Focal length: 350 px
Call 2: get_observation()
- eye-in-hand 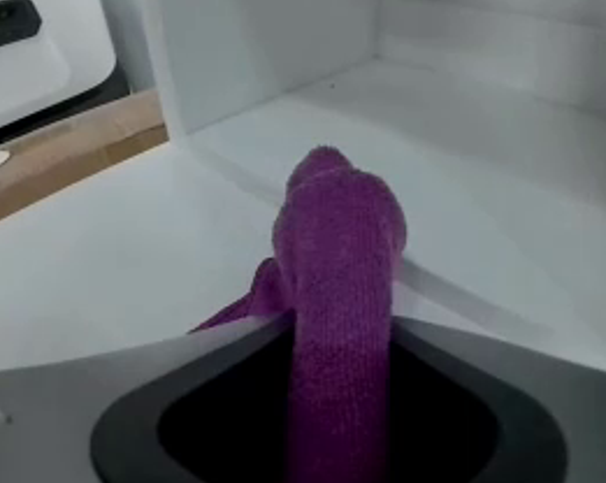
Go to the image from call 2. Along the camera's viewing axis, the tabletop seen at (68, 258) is 17 cm out.
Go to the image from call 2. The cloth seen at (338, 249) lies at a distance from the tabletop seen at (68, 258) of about 15 cm.
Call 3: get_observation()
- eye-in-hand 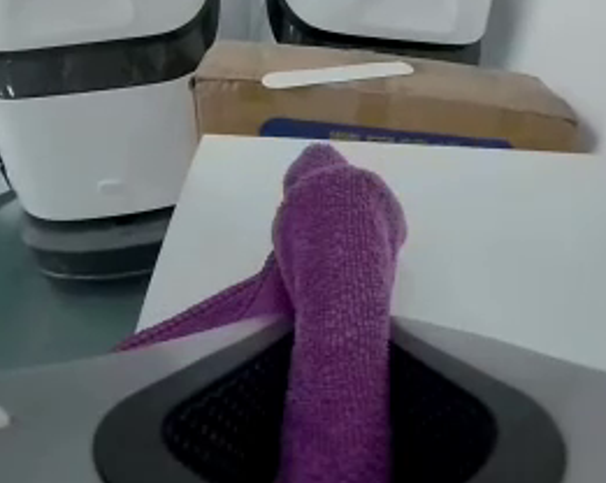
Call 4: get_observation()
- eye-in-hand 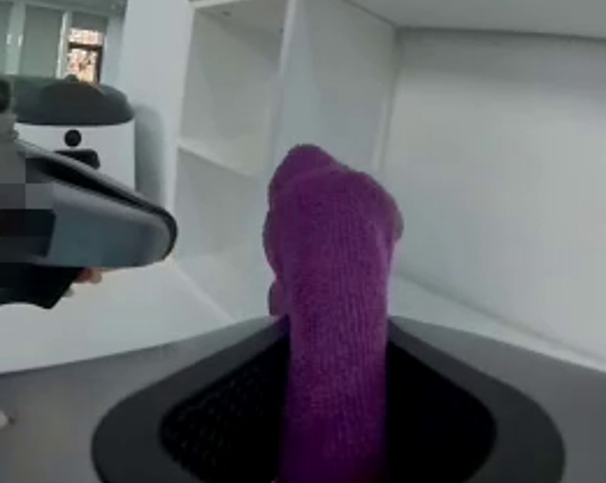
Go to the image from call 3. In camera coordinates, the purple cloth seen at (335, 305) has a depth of 9 cm.
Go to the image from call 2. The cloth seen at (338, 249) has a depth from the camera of 9 cm.
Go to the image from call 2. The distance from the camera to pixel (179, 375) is 8 cm.
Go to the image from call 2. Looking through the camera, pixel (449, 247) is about 14 cm away.
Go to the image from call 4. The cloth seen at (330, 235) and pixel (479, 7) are 40 cm apart.
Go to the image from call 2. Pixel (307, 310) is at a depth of 9 cm.
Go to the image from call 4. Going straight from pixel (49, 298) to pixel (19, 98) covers 101 cm.
